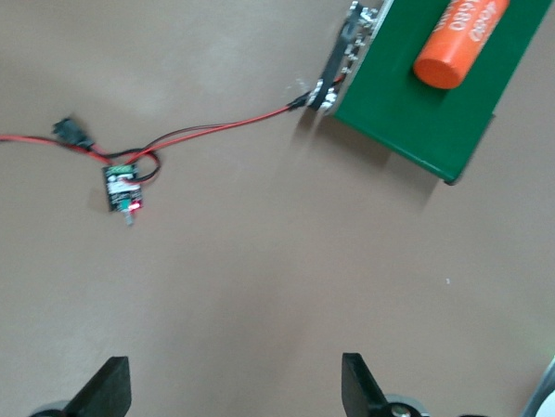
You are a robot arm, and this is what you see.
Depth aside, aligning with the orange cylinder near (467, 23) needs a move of twenty centimetres to the right and twenty-three centimetres up.
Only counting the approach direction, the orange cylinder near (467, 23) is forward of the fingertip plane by eighteen centimetres.
